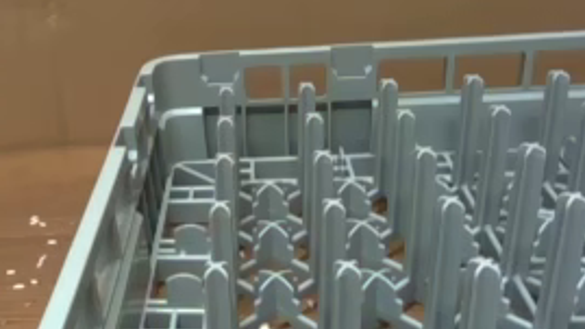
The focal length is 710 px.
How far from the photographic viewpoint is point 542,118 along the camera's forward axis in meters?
0.48

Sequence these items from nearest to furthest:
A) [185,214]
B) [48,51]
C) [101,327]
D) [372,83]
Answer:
[101,327] < [185,214] < [372,83] < [48,51]

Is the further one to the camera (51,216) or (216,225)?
(51,216)

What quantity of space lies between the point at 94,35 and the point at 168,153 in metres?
0.15

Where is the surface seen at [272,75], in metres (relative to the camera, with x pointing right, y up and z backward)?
(-0.017, 0.066, -0.532)

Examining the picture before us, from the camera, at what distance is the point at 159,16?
1.899 ft

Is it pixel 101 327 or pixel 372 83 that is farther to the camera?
pixel 372 83

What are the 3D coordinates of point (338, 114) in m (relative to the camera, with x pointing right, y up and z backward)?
(0.029, 0.036, -0.522)

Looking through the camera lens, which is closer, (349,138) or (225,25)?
(349,138)

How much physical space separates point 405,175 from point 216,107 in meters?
0.14

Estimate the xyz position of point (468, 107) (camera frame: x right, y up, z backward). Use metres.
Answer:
(0.105, 0.035, -0.472)

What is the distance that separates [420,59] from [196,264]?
0.23 metres

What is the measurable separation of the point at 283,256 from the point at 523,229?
0.13 m

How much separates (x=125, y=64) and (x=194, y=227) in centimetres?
20.6

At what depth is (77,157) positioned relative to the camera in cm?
60.5

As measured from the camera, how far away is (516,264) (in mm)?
416

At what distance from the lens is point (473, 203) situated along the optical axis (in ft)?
1.55

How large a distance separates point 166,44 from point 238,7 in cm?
6.7

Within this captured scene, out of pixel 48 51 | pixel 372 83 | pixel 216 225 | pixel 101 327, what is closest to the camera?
pixel 101 327

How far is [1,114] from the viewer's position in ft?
1.97

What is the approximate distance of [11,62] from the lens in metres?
0.58

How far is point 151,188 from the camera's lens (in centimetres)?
43.6

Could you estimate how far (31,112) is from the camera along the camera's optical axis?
0.60 metres
